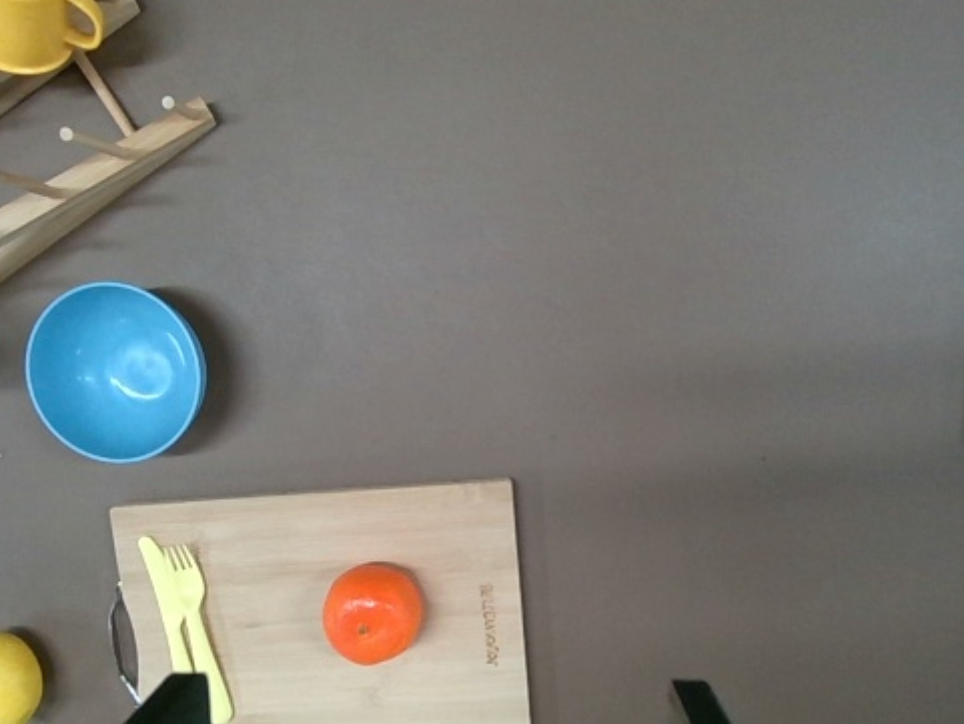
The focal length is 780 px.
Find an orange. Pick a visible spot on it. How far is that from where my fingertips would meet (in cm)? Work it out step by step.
Where the fingertips would meet: pixel (440, 723), depth ≈ 16.4 cm
Orange: pixel (373, 606), depth ≈ 57.4 cm
Ahead = object depth - fingertip depth = 57.4 - 16.4 = 41.0 cm
Right of the fingertips ≈ -7.5 cm
Down from the fingertips ≈ 6.8 cm
Distance = sqrt(ahead^2 + right^2 + down^2) = sqrt(41.0^2 + (-7.5)^2 + 6.8^2) = 42.2 cm
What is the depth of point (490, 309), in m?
0.61
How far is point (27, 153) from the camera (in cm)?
60.8
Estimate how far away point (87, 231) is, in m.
0.61
